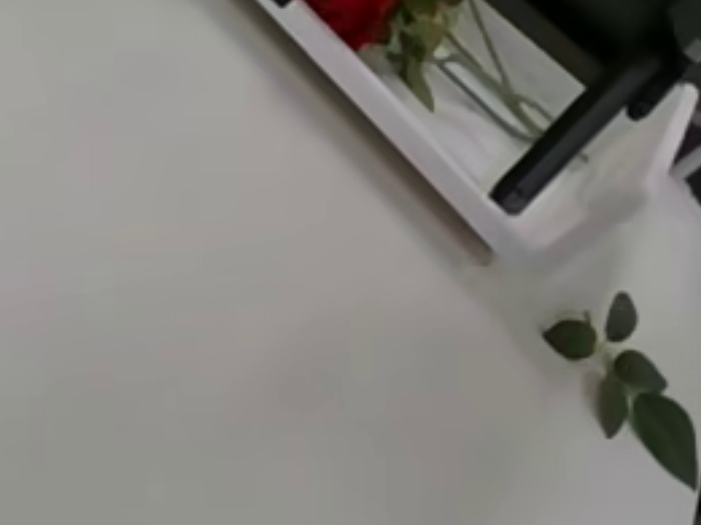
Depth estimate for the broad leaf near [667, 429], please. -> 755 millimeters
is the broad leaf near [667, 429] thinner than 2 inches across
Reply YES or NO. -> NO
